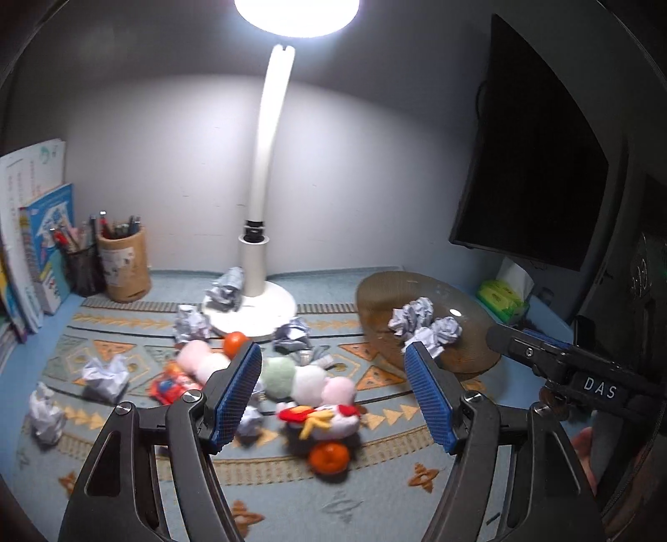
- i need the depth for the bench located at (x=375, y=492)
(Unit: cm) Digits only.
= 19.8
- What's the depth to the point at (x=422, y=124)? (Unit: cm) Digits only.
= 43.3
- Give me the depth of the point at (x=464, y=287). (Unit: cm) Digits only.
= 69.3
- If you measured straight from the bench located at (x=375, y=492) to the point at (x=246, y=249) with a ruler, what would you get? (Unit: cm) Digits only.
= 38.1
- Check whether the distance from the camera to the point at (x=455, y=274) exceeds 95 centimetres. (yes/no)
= no
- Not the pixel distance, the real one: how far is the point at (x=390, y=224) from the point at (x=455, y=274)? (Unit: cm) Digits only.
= 28.1
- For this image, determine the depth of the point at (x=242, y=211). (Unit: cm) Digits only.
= 43.8
